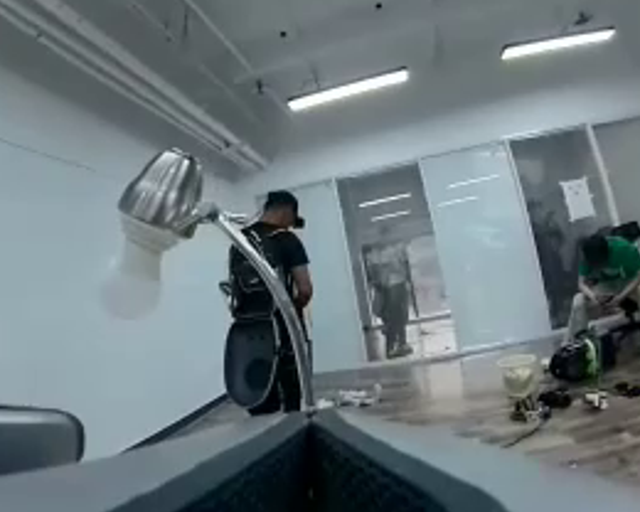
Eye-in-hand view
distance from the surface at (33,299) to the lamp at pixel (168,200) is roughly 2.48 metres
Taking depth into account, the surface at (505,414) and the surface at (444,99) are 3.82 metres apart.
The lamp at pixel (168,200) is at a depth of 0.25 metres.
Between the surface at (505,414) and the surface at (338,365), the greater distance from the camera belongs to the surface at (338,365).
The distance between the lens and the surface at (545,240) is 4.11 metres.
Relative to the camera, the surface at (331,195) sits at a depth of 4.84 metres.
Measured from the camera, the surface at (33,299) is 2.01 metres away.
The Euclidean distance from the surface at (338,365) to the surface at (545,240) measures 2.99 metres.
